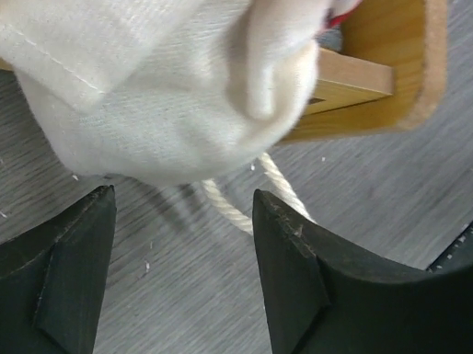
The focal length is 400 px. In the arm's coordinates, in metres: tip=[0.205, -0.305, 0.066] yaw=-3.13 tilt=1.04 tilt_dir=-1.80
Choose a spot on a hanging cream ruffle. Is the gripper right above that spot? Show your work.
Hanging cream ruffle: pixel (167, 103)
Going straight down, the gripper lands at: (143, 199)
Gap right in the picture ≈ -0.021 m (measured parallel to the ground, though from here the point appears right of the landing spot)
Gap up in the picture ≈ 0.025 m
Picture right, in the arm's axes = (cos(yaw), sin(yaw)) = (cos(-3.13), sin(-3.13)) = (-1.000, -0.012)
Picture up, in the arm's axes = (-sin(yaw), cos(yaw)) = (0.012, -1.000)
Move = gap right · picture right + gap up · picture up = -0.021 · (-1.000, -0.012) + 0.025 · (0.012, -1.000) = (0.021, -0.025) m
Goal = tip + move = (0.205, -0.305) + (0.021, -0.025) = (0.226, -0.330) m
Distance to move = √(0.021² + (-0.025)²) = 0.033 m
Lined up (within 0.02 m)? 0.033 ≥ 0.02, so no
